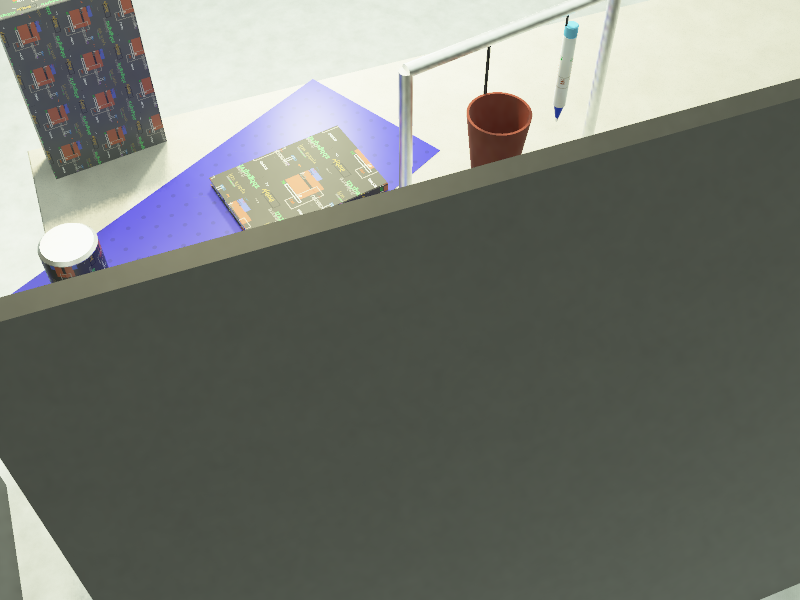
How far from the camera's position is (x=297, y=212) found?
136.3 cm

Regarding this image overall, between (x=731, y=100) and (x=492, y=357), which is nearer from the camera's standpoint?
(x=731, y=100)

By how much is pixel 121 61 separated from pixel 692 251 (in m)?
0.865

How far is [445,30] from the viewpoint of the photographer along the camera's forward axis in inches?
122.44

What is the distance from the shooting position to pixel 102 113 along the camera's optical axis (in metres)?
1.386

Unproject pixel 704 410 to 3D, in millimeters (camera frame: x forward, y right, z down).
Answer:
(1112, 351, 128)

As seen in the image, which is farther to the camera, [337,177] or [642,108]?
[642,108]

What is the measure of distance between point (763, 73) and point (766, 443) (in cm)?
65.0

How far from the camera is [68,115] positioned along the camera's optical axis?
1.360 m

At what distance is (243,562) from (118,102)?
2.402 ft

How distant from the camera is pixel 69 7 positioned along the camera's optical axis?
4.093 ft

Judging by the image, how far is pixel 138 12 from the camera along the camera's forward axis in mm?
3173

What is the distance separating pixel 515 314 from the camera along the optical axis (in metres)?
0.811

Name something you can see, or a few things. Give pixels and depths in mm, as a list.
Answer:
- cup (497, 120): 1149 mm
- marker (565, 67): 1157 mm

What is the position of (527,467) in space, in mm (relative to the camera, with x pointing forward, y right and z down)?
(1049, 139, 182)

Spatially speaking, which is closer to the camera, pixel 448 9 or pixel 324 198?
pixel 324 198

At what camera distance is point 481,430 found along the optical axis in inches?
37.20

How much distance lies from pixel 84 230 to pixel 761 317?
0.806 m
